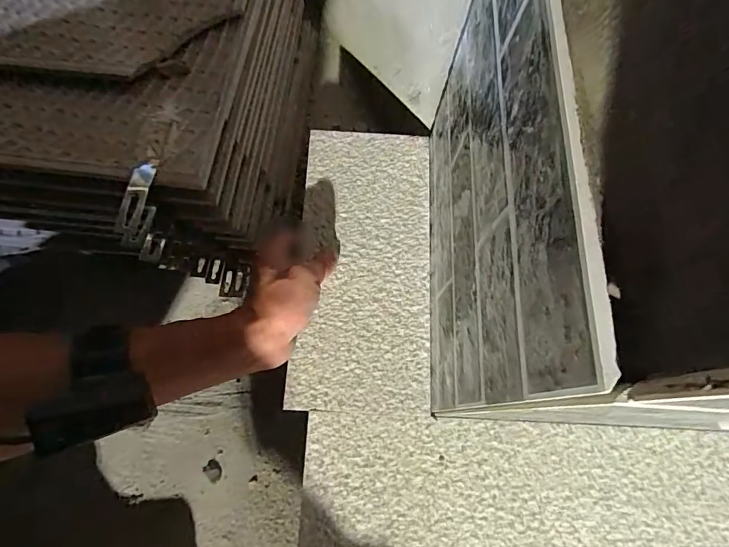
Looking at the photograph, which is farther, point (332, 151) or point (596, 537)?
point (332, 151)

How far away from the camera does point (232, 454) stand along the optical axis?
460mm

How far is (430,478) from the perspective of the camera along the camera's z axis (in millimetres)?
367

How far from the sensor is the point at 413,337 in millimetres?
404

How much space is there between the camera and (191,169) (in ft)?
1.00

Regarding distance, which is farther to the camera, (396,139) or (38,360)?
(396,139)

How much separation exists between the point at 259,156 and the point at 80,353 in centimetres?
23.1

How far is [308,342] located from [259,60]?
269 millimetres

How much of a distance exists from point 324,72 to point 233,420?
0.51 m

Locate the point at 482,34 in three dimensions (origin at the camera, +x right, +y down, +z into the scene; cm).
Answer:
(8.2, -16.6, 29.4)

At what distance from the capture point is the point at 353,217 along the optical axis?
442 millimetres

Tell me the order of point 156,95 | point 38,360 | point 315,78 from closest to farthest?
1. point 38,360
2. point 156,95
3. point 315,78

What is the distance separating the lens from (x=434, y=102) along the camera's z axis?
0.45 m

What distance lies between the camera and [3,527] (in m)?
0.42

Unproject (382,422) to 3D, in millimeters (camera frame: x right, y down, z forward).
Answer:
(16, 134, 379)

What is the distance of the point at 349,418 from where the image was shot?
1.244 feet

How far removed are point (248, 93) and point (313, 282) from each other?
0.17 m

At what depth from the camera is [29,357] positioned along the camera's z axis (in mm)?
294

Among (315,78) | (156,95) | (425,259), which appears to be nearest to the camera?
(156,95)

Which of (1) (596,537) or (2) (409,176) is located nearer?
(1) (596,537)

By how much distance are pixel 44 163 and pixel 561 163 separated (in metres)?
0.34

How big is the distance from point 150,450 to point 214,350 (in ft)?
0.69

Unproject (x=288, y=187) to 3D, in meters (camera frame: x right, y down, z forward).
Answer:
(-0.094, -0.106, 0.524)
